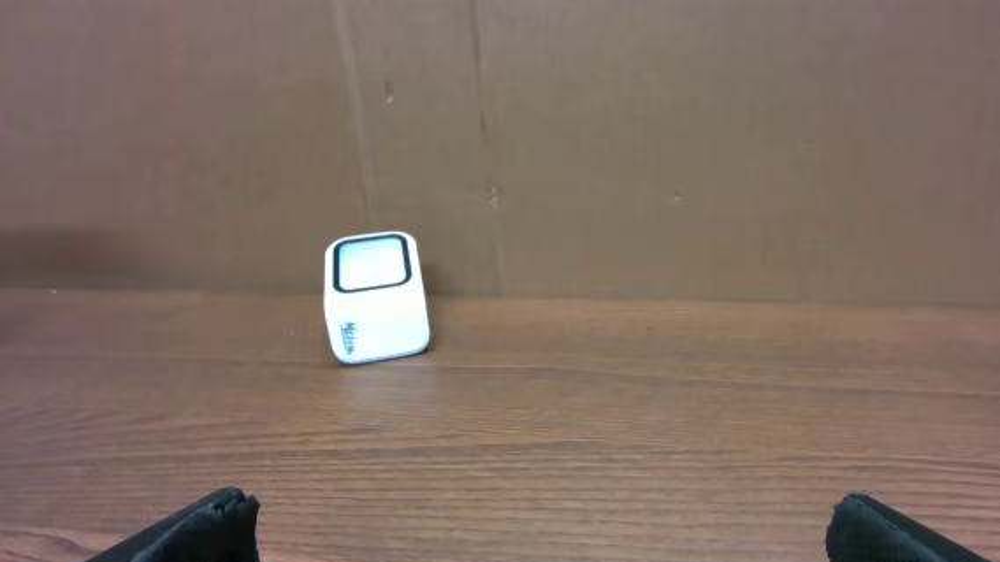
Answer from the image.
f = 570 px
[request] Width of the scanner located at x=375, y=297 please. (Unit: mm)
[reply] About 91 millimeters.
